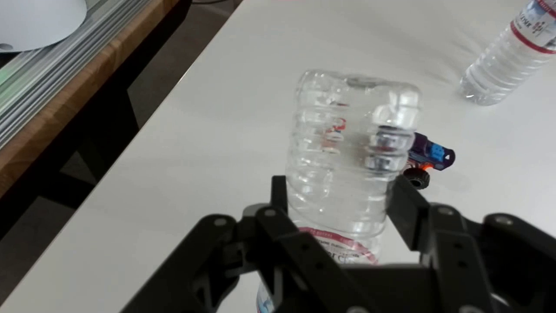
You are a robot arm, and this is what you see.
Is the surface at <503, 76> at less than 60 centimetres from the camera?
yes
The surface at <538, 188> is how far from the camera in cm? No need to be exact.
39 centimetres
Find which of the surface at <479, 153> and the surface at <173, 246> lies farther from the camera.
the surface at <479, 153>
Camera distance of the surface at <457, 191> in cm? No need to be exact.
36 centimetres
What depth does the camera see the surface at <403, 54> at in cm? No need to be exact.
48 centimetres
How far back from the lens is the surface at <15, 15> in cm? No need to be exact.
33 centimetres
